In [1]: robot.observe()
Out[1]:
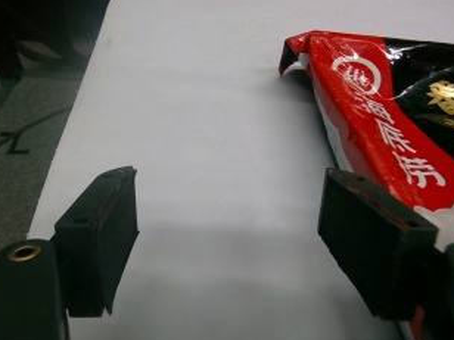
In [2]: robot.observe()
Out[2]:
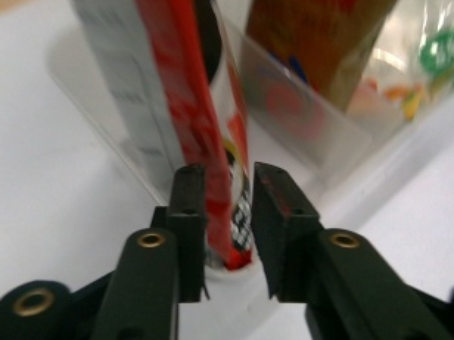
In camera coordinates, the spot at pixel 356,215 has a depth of 22 centimetres.
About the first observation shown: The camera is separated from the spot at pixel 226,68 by 21 centimetres.
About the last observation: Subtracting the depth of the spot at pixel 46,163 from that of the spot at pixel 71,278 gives -3 centimetres.
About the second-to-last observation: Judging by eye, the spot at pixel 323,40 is 18 centimetres from the camera.
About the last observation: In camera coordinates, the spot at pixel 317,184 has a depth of 23 centimetres.
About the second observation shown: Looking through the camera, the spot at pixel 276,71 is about 19 centimetres away.
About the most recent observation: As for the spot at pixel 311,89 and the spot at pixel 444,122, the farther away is the spot at pixel 444,122.
